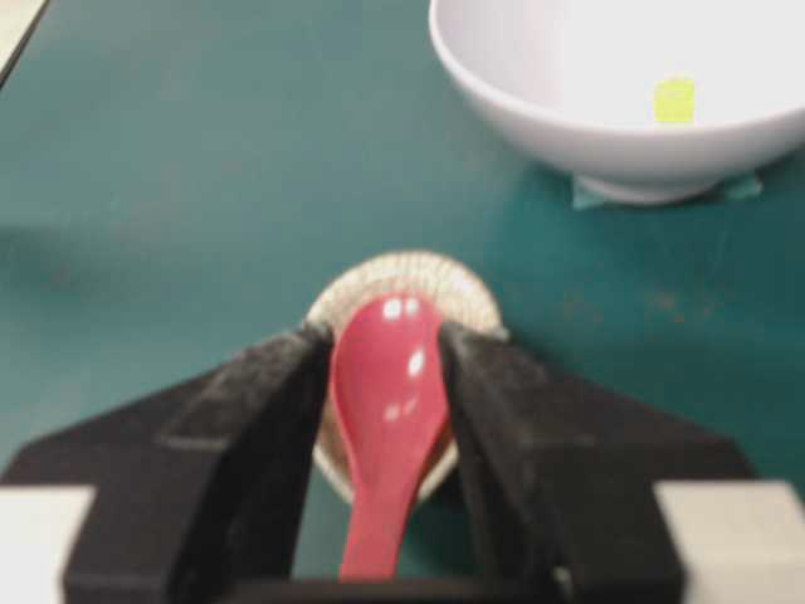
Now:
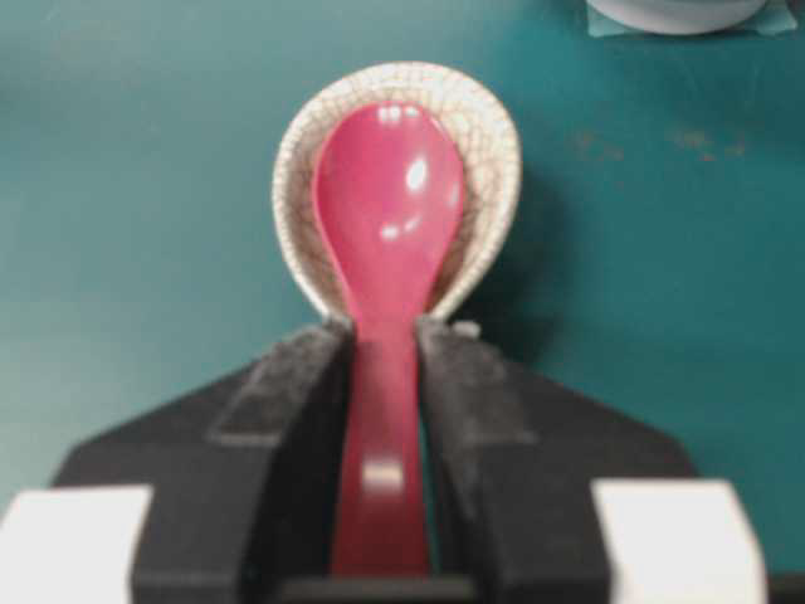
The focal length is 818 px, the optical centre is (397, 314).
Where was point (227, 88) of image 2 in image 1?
[262, 272]
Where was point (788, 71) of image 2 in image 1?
[751, 231]
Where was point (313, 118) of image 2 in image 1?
[328, 307]
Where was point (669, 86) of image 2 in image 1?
[645, 251]
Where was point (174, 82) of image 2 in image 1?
[218, 269]
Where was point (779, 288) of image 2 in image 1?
[743, 438]
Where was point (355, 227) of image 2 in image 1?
[361, 403]
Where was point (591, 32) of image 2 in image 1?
[575, 205]
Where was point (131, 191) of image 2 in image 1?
[181, 370]
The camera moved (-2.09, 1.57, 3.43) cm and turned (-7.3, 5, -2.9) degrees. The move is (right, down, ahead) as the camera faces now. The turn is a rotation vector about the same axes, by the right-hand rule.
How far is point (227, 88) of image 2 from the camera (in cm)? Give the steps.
Same point in image 1: (262, 272)
Lens distortion: small
Corrected for the turn = (262, 272) rotated by (7.3, -5, 2.9) degrees = (190, 156)
Disparity in y = 156 - 88 = 68 px
Pixels from centre = 156 - 314 = -158 px
Depth = (focal length * move down - pixels from centre * move ahead) / disparity = (818 * 1.57 - (-158) * 3.43) / 68 = (1284.26 - (-541.94)) / 68 = 1826.2 / 68 = 26.9 cm
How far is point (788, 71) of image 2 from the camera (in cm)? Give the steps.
Same point in image 1: (751, 231)
Lens distortion: small
Corrected for the turn = (751, 231) rotated by (7.3, -5, 2.9) degrees = (681, 145)
Disparity in x = 681 - 788 = -107 px
Pixels from centre = 681 - 397 = 284 px
Depth = (focal length * move right - pixels from centre * move ahead) / disparity = (818 * (-2.09) - 284 * 3.43) / (-107) = (-1709.62 - 974.12) / (-107) = -2683.74 / (-107) = 25.1 cm
